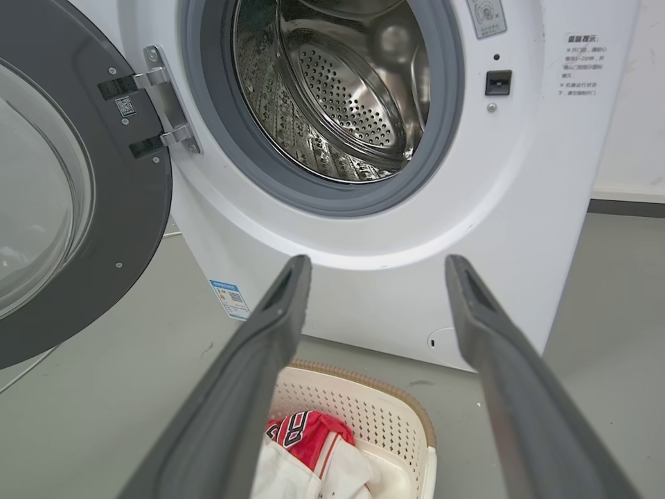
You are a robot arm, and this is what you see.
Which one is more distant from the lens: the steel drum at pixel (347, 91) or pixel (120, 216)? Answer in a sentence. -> Given the steel drum at pixel (347, 91) and pixel (120, 216), the farther one from the lens is the steel drum at pixel (347, 91).
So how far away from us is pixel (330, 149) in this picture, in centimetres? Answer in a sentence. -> The distance from the camera to pixel (330, 149) is 76.4 cm.
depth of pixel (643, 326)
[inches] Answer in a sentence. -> Pixel (643, 326) is at a depth of 23.1 in.
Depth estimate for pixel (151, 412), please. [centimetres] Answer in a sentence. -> Pixel (151, 412) sits 67.5 cm from the camera.
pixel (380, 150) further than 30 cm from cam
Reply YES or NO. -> YES
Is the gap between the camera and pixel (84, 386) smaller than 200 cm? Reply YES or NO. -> YES
